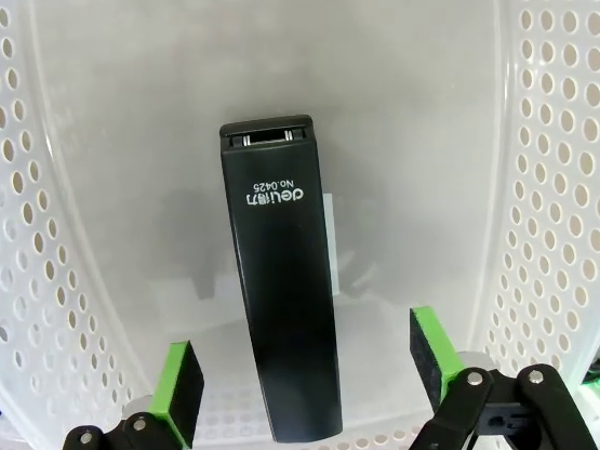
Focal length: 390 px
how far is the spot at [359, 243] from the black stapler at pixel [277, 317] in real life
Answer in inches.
~2.2 in
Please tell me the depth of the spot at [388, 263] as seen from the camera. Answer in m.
~0.184 m
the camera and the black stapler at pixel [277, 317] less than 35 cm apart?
yes
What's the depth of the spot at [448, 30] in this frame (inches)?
~5.7 in
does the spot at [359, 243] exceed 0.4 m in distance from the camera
no
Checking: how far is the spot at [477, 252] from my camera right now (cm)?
~18.8 cm
